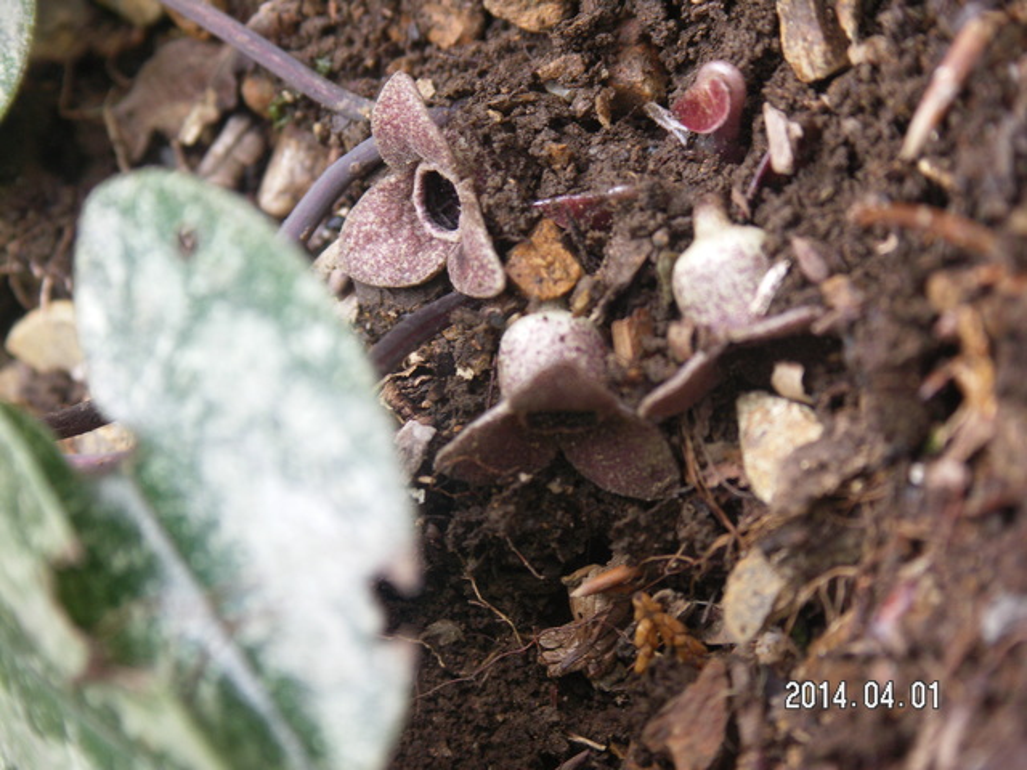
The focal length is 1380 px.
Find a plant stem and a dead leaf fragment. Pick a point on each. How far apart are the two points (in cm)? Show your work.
Plant stem: pixel (339, 183), depth ≈ 15.0 cm
Dead leaf fragment: pixel (174, 93), depth ≈ 18.0 cm
Gap in the image plane ≈ 3.0 cm
Depth gap = 18.0 - 15.0 = 3.0 cm
Total distance = √(gap in the image plane² + depth gap²) = √(3.0² + 3.0²) = 4.2 cm
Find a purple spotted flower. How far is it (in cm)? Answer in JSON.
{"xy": [560, 416], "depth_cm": 11.8}
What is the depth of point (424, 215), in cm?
13.8
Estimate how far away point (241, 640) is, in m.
0.099
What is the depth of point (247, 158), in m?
0.175
